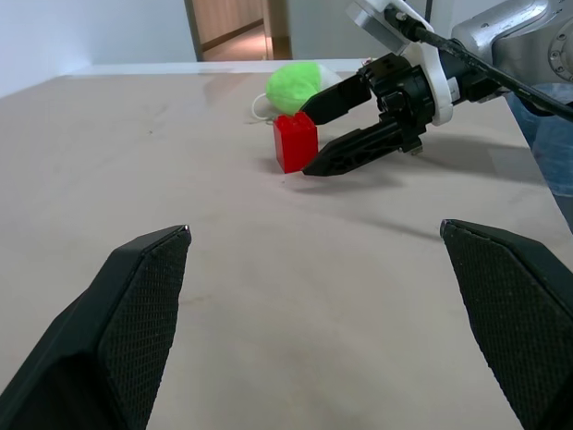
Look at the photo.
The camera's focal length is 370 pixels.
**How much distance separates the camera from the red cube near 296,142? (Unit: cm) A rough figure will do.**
29

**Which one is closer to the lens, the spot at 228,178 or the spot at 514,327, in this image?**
spot at 514,327

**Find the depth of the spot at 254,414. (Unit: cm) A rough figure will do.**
14

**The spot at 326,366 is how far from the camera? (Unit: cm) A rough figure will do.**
16

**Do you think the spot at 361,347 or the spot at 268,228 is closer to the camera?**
spot at 361,347

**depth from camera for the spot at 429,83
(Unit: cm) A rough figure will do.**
25

